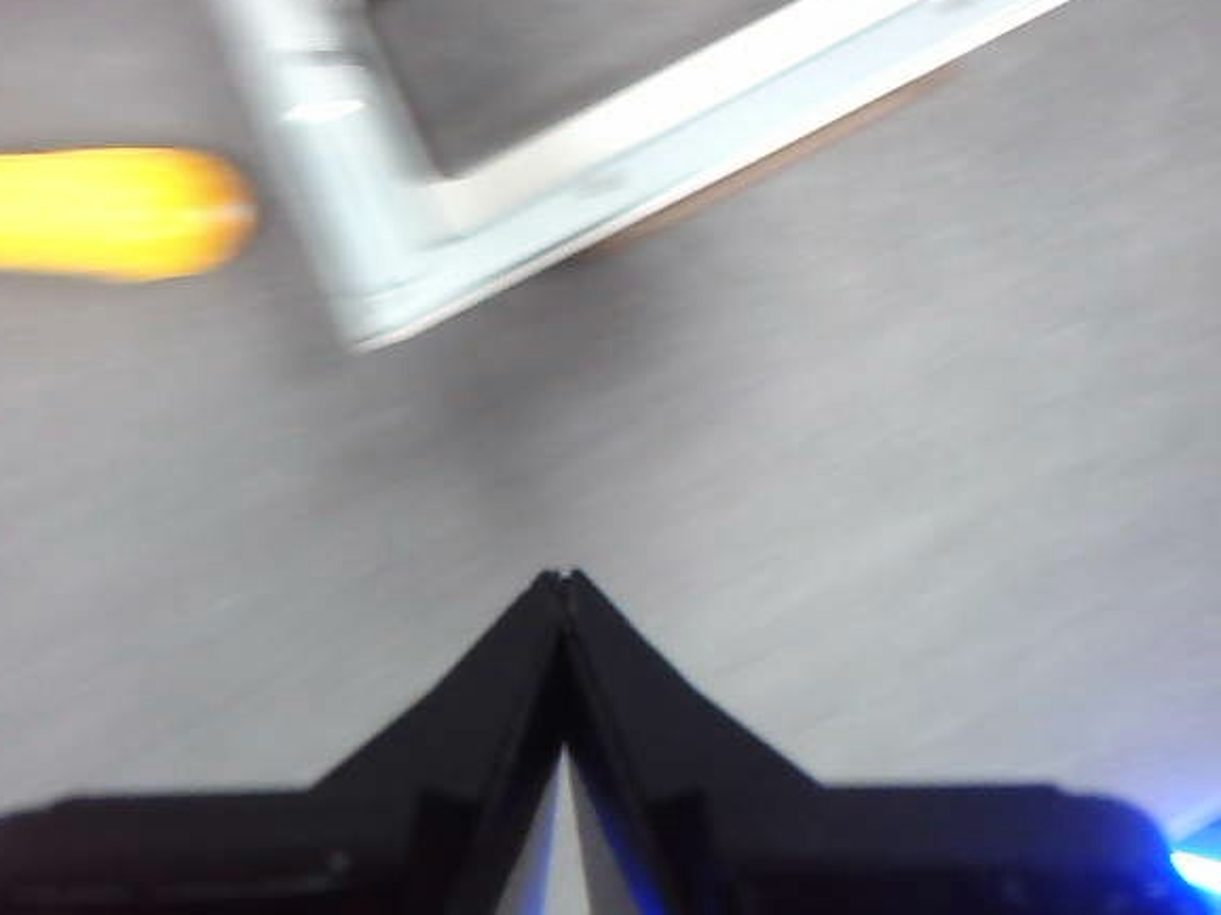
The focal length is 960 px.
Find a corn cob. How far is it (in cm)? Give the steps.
Pixel: (60, 214)
Opposite edges: (65, 151), (65, 273)
Size in the image = 273 − 151 = 122 px
Physical size ≈ 4.3 cm
Distance = focal length × physical size ÷ size in the image = 960 × 4.3 ÷ 122 = 33.8 cm
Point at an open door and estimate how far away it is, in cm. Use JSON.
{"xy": [505, 218], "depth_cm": 31.5}
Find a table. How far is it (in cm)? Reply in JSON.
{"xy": [884, 387], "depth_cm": 32.8}
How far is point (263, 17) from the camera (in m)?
0.352
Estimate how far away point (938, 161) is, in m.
0.344
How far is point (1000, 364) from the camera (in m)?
0.326
